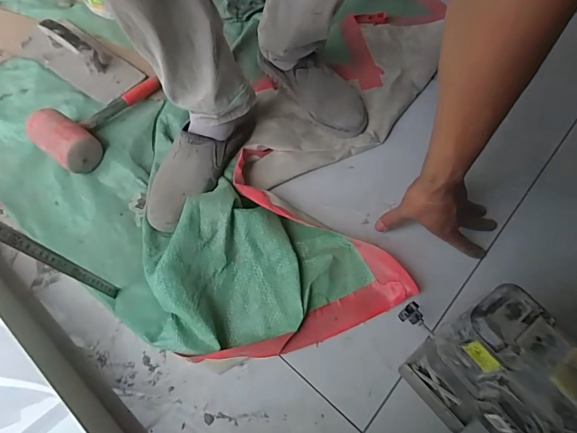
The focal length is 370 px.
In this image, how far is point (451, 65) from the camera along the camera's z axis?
1.033 ft

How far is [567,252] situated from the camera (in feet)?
3.15

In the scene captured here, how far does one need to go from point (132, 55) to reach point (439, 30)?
62.2 cm

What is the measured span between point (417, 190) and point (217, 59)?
1.019 ft

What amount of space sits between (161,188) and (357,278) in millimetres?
338

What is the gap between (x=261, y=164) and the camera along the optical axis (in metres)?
0.65

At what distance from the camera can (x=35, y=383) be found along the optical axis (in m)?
0.48

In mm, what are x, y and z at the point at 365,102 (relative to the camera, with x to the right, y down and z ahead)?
(146, -215, 707)

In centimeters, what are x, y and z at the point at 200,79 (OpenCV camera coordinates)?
(-11.9, -18.7, 50.8)

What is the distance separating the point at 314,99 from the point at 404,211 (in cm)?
27.7

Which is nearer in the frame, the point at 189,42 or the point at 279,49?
the point at 189,42

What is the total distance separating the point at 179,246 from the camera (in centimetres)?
50.3

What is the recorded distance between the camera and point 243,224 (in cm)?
54.6

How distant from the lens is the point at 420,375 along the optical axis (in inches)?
19.17

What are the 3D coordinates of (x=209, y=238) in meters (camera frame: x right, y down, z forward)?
(-0.111, 0.031, 0.524)

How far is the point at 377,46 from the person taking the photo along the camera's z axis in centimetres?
78.8

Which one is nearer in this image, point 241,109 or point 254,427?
point 254,427

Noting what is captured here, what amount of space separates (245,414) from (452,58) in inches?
18.46

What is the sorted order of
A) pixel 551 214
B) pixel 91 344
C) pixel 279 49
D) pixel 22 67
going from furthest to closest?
pixel 551 214
pixel 22 67
pixel 279 49
pixel 91 344

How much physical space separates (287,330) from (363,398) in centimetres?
13.2

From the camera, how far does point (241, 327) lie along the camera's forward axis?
0.53m

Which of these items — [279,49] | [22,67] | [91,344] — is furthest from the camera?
[22,67]

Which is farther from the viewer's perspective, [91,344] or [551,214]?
[551,214]
